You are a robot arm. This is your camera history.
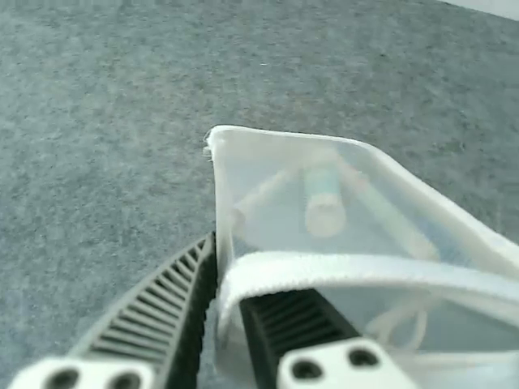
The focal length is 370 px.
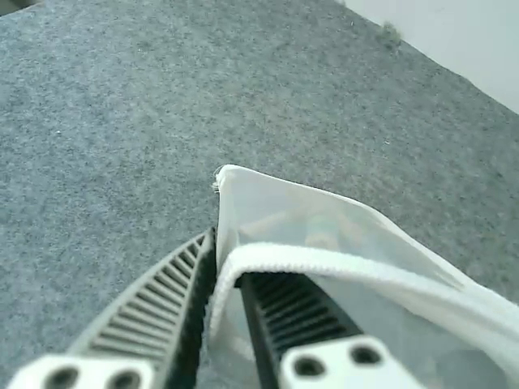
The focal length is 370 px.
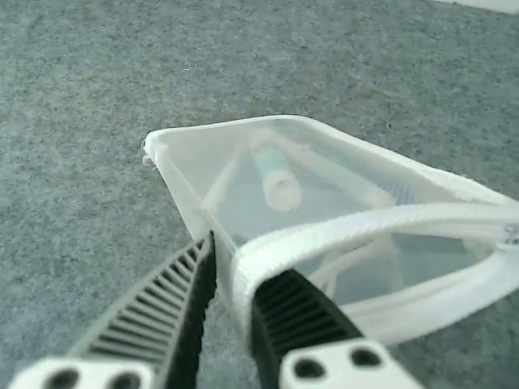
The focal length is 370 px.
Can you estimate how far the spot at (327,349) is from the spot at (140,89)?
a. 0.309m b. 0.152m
a. 0.309m
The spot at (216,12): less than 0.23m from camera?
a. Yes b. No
b. No
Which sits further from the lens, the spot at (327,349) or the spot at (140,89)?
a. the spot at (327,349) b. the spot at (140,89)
b. the spot at (140,89)
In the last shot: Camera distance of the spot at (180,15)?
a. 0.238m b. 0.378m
b. 0.378m
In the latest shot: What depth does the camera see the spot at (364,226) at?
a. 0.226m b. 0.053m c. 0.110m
c. 0.110m
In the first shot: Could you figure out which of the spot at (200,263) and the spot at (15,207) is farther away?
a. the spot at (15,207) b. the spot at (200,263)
a. the spot at (15,207)
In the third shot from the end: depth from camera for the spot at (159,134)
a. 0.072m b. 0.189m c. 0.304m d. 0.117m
c. 0.304m
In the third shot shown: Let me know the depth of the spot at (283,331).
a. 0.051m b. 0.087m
b. 0.087m
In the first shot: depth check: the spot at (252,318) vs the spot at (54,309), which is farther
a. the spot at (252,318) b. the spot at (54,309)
b. the spot at (54,309)
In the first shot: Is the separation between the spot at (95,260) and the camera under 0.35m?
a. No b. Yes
b. Yes
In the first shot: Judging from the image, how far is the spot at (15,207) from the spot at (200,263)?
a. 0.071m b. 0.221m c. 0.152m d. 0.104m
b. 0.221m
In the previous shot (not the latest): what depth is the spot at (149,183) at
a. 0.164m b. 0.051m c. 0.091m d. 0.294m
d. 0.294m
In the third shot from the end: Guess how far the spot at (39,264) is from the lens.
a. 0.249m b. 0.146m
a. 0.249m
